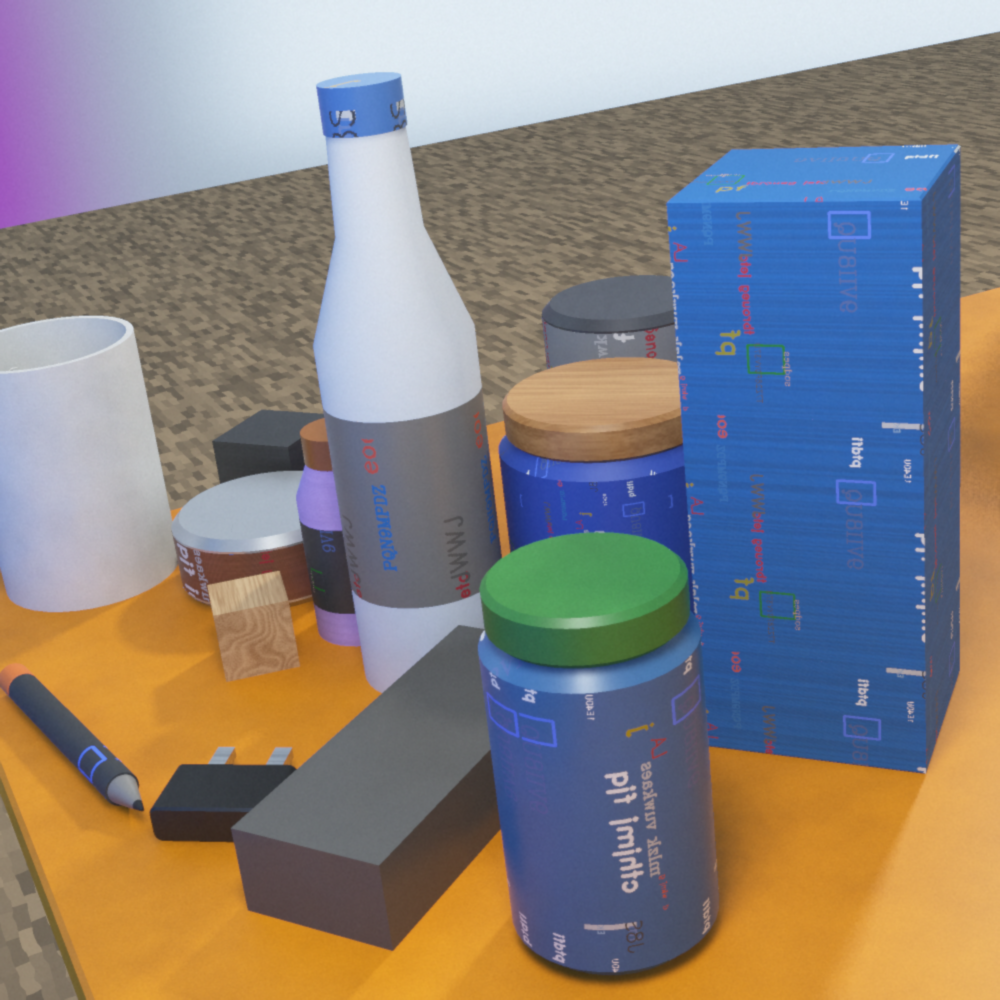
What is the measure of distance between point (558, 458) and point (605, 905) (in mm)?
196

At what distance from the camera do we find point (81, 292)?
413.7 cm

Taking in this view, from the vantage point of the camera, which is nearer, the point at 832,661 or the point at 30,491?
the point at 832,661

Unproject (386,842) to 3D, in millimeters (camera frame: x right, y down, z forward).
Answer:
(-34, 103, 497)

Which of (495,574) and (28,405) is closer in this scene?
(495,574)

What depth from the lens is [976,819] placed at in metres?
0.528

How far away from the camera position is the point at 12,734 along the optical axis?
64.7 centimetres

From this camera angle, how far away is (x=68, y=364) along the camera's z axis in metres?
0.706

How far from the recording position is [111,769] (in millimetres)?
589

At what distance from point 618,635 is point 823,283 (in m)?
0.139

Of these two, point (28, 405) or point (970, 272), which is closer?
point (28, 405)

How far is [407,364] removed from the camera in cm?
58.3

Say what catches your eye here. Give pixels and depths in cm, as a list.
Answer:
- plug [215, 795]: 56.4 cm
- box [823, 445]: 52.0 cm

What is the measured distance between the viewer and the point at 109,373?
72.1cm

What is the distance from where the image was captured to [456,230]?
4.314 meters

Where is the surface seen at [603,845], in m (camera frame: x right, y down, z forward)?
(0.028, 0.095, 0.453)

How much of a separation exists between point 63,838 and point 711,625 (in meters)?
0.237

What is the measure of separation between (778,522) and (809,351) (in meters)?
0.060
